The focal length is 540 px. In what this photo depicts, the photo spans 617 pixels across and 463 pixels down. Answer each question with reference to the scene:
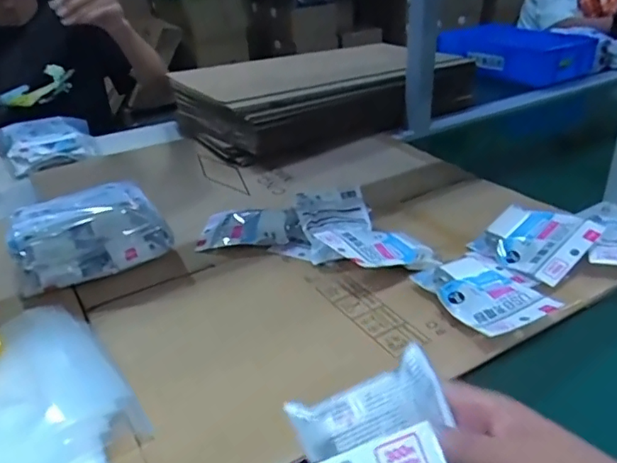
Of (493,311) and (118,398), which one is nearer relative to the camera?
(118,398)

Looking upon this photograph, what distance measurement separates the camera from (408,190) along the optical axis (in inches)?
40.84

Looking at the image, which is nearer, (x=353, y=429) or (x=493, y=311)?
(x=353, y=429)

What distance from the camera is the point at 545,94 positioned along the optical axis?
1.403m

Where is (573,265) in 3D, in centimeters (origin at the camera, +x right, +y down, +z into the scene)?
(29.2, 3.8, 59.4)

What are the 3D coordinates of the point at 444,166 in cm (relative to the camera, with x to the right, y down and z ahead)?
(24.7, -11.8, 98.1)

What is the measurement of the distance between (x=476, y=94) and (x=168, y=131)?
764 millimetres

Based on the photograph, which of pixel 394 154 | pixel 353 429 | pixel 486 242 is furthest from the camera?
pixel 394 154

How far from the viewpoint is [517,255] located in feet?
2.118

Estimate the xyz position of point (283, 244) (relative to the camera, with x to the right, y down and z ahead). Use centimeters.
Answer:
(-3.4, 1.8, 73.4)

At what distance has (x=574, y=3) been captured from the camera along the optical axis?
2.076 meters

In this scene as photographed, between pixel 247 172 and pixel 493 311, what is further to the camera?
pixel 247 172

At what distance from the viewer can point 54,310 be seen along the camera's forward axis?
0.614 meters

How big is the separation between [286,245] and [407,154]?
39.8 centimetres

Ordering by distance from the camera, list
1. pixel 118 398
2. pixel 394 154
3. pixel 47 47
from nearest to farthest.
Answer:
pixel 118 398 < pixel 394 154 < pixel 47 47

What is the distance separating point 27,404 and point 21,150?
0.676 metres

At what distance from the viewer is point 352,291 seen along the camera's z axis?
63.4cm

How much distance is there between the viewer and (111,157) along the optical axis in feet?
3.481

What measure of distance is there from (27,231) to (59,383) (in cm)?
25.9

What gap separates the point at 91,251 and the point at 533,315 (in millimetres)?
511

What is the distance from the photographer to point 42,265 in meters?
0.638

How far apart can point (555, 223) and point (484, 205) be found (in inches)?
12.28

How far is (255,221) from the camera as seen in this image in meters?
0.733
